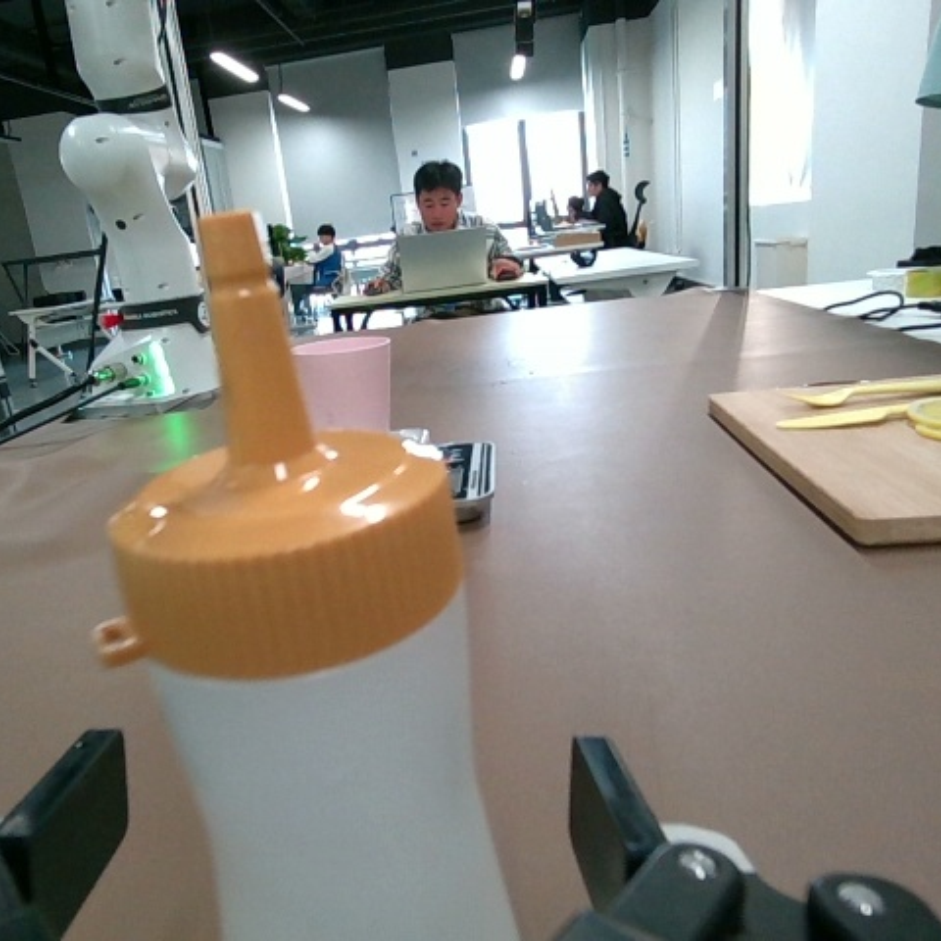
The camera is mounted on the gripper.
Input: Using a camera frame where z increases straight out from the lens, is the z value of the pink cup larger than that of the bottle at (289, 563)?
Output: Yes.
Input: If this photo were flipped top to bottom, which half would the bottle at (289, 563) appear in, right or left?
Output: Left.
